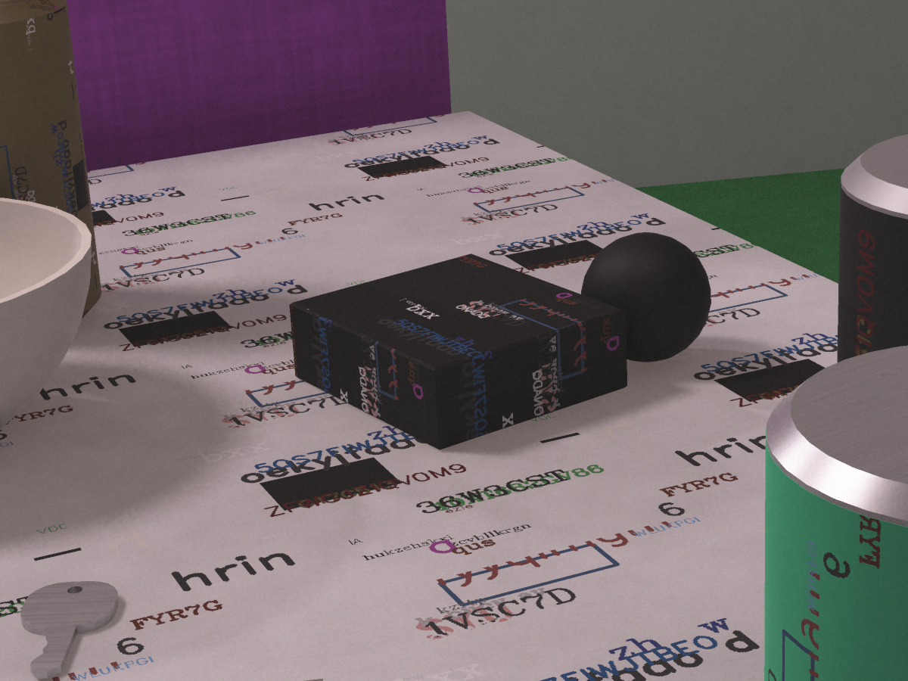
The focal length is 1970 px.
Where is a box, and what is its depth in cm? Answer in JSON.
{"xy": [458, 348], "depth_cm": 59.9}
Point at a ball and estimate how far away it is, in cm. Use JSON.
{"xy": [652, 293], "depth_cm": 63.0}
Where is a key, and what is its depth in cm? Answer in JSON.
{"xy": [66, 618], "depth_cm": 50.0}
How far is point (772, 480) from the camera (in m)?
0.322
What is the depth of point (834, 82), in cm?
412.0
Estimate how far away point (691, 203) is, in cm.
400.1
